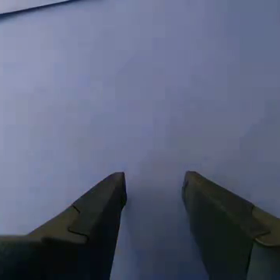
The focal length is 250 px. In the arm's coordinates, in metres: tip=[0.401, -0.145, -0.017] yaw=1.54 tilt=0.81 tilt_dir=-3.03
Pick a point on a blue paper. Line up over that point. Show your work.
Blue paper: pixel (111, 93)
Going straight down, the gripper lands at: (153, 190)
Error right in the picture ≈ -0.021 m
Error up in the picture ≈ 0.053 m
Picture right, in the arm's axes = (cos(yaw), sin(yaw)) = (cos(1.54), sin(1.54)) = (0.031, 1.000)
Picture up, in the arm's axes = (-sin(yaw), cos(yaw)) = (-1.000, 0.031)
Move = error right * picture right + error up * picture up = -0.021 * (0.031, 1.000) + 0.053 * (-1.000, 0.031) = (-0.054, -0.019) m
New position = tip + move = (0.401, -0.145) + (-0.054, -0.019) = (0.347, -0.164) m
Distance to move = sqrt((-0.054)^2 + (-0.019)^2) = 0.057 m
Lined up to begin with (within 0.02 m)? 0.057 >= 0.02, so no
